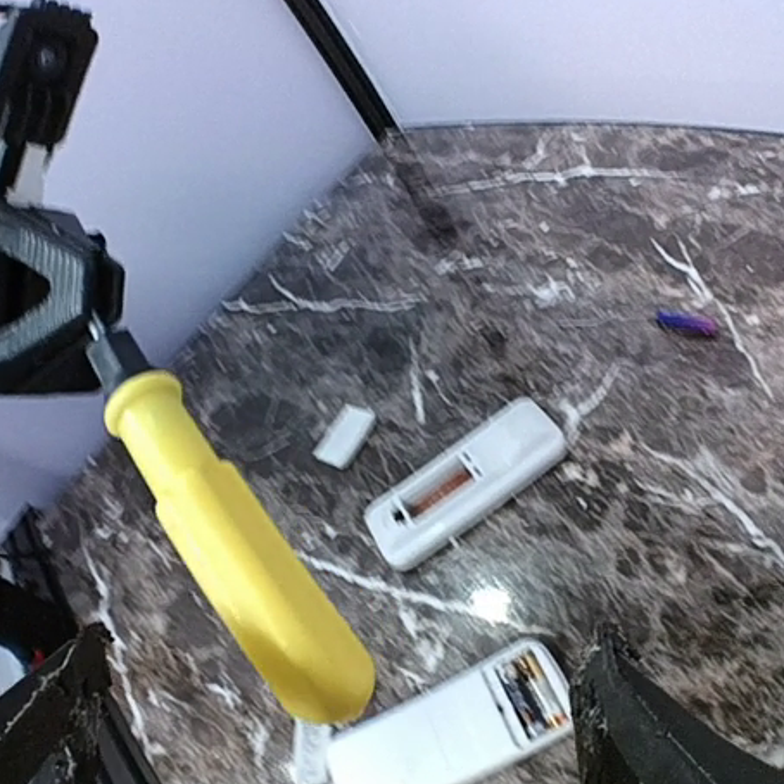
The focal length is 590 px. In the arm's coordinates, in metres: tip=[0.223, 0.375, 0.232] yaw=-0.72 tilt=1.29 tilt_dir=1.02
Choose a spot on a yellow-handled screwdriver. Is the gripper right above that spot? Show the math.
Yellow-handled screwdriver: pixel (292, 632)
Where the gripper would land: (343, 685)
Gap right in the picture ~ -0.005 m
Gap up in the picture ~ 0.009 m
Picture right, in the arm's axes = (cos(yaw), sin(yaw)) = (cos(-0.72), sin(-0.72)) = (0.752, -0.659)
Picture up, in the arm's axes = (-sin(yaw), cos(yaw)) = (0.659, 0.752)
Move = gap right * picture right + gap up * picture up = -0.005 * (0.752, -0.659) + 0.009 * (0.659, 0.752) = (0.002, 0.010) m
Target = tip + move = (0.223, 0.375) + (0.002, 0.010) = (0.225, 0.385) m
Length of the move = sqrt(0.002**2 + 0.010**2) = 0.010 m
Lined up (within 0.02 m)? 0.010 < 0.02, so yes
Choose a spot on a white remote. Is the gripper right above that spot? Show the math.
White remote: pixel (512, 449)
Where the gripper would land: (343, 685)
Gap right in the picture ~ 0.004 m
Gap up in the picture ~ 0.187 m
Picture right, in the arm's axes = (cos(yaw), sin(yaw)) = (cos(-0.72), sin(-0.72)) = (0.752, -0.659)
Picture up, in the arm's axes = (-sin(yaw), cos(yaw)) = (0.659, 0.752)
Move = gap right * picture right + gap up * picture up = 0.004 * (0.752, -0.659) + 0.187 * (0.659, 0.752) = (0.126, 0.138) m
Target = tip + move = (0.223, 0.375) + (0.126, 0.138) = (0.349, 0.513) m
Length of the move = sqrt(0.126**2 + 0.138**2) = 0.187 m
Lined up (within 0.02 m)? 0.187 >= 0.02, so no
